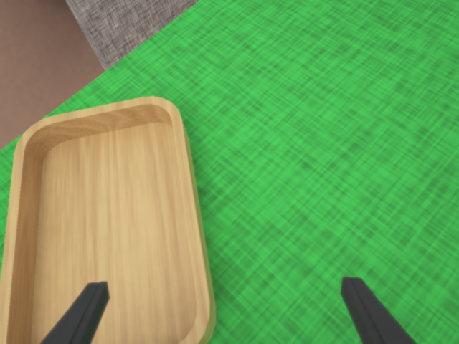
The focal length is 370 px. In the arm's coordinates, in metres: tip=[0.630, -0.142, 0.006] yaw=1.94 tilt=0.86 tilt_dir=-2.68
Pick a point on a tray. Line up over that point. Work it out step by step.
Tray: at (107, 227)
Where the gripper would land, going straight down: (238, 309)
Error right in the image ≈ -0.064 m
Error up in the image ≈ 0.040 m
Image right, in the arm's axes = (cos(yaw), sin(yaw)) = (cos(1.94), sin(1.94)) = (-0.361, 0.933)
Image up, in the arm's axes = (-sin(yaw), cos(yaw)) = (-0.933, -0.361)
Move = error right × image right + error up × image up = -0.064 × (-0.361, 0.933) + 0.040 × (-0.933, -0.361) = (-0.014, -0.074) m
New position = tip + move = (0.630, -0.142) + (-0.014, -0.074) = (0.616, -0.216) m
Distance to move = √((-0.014)² + (-0.074)²) = 0.075 m
Already lined up (within 0.02 m)? 0.075 ≥ 0.02, so no
